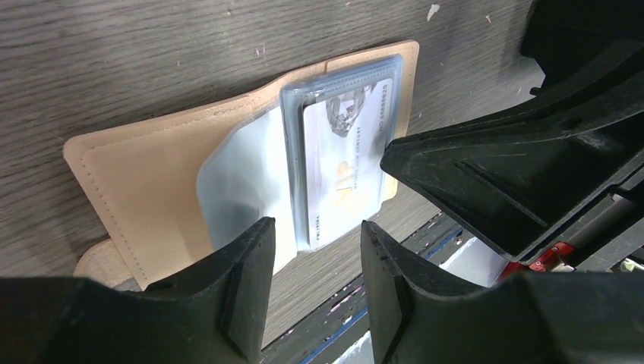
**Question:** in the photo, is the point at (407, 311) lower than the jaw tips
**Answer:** Yes.

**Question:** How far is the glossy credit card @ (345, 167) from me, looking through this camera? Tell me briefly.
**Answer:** I'd estimate 17.0 centimeters.

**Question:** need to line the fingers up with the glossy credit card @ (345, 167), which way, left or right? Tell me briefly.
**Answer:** Hmm, right.

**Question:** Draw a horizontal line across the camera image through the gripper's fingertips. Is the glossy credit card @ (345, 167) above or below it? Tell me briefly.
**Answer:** The glossy credit card @ (345, 167) appears above the gripper's fingertips in the camera image.

